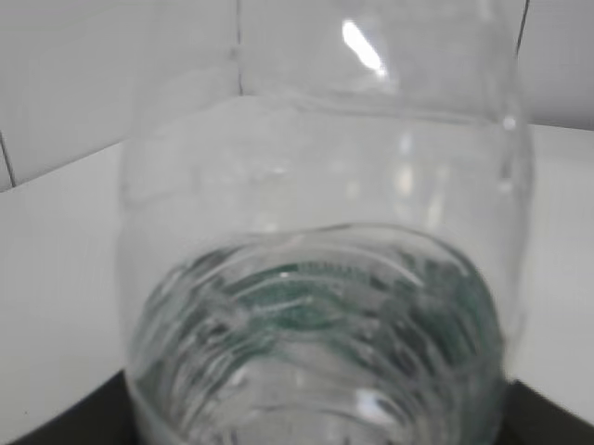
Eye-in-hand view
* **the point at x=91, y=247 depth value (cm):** 33
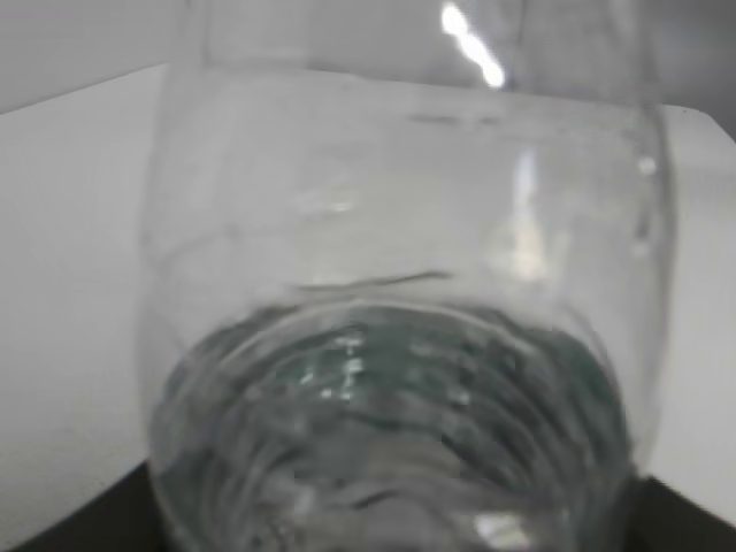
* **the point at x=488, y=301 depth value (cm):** 29
